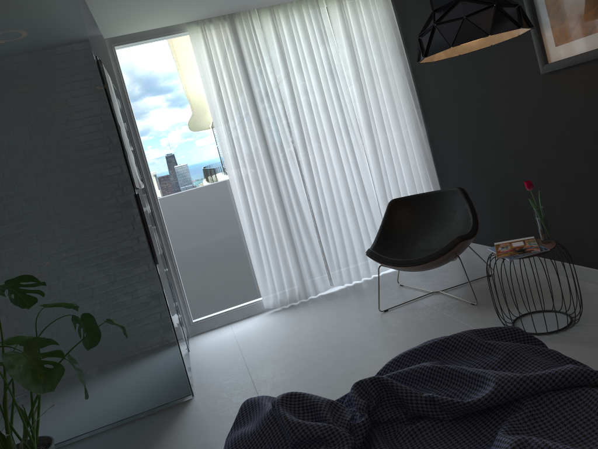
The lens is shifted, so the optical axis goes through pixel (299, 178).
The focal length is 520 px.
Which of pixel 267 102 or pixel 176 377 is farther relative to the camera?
pixel 267 102

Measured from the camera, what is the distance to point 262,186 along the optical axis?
438 cm

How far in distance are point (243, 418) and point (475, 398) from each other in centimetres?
65

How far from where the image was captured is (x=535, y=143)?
11.1 ft

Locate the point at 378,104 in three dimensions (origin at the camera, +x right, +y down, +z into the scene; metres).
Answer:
(0.70, -0.65, 4.57)

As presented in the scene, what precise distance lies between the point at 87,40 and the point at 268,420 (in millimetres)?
2436

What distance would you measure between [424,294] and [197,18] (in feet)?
9.02

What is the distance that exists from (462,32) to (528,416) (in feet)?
6.11

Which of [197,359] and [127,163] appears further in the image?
[197,359]

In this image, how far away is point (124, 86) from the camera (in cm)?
416

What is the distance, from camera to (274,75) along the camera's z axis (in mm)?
4370

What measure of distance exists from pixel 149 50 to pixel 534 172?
3.09 metres

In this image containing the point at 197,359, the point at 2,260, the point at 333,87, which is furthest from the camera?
the point at 333,87

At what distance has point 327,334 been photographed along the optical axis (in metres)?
3.54

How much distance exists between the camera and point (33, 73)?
2901 mm

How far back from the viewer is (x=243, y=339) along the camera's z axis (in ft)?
12.7

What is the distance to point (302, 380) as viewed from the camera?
116 inches

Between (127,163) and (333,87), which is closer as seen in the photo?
(127,163)

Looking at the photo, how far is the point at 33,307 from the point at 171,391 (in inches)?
36.8

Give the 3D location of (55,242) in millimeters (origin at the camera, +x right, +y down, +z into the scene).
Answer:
(-1380, 362, 2927)

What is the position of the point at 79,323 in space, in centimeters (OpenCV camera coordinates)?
(-115, 75, 269)

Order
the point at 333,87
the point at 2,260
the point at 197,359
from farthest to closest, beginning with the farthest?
the point at 333,87, the point at 197,359, the point at 2,260

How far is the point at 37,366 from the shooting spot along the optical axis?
199 centimetres
